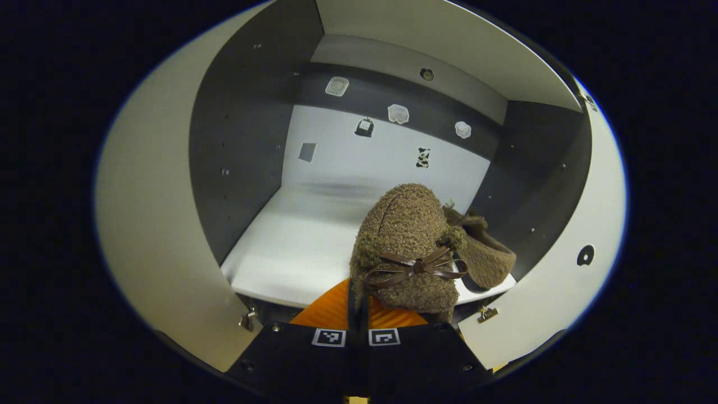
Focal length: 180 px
Query: how far away is the spot at pixel (258, 262) from the camera in this shot
(A) 5.2 cm (B) 2.8 cm (C) 9.5 cm (D) 17.3 cm
Result: D
Query: Depth to the spot at pixel (496, 233), please.
(A) 9.3 cm (B) 32.1 cm (C) 17.3 cm
Result: B
Query: How much farther from the viewer is the spot at pixel (308, 131) than the spot at pixel (225, 196)?
(A) 5.8 cm (B) 8.1 cm (C) 11.4 cm (D) 16.0 cm
Result: D
Query: i need the depth for the spot at pixel (482, 141)
(A) 33.4 cm (B) 48.9 cm
Result: A
Query: distance the spot at pixel (408, 128) and the spot at pixel (317, 197)
(A) 24.7 cm (B) 46.4 cm (C) 13.1 cm
Result: A
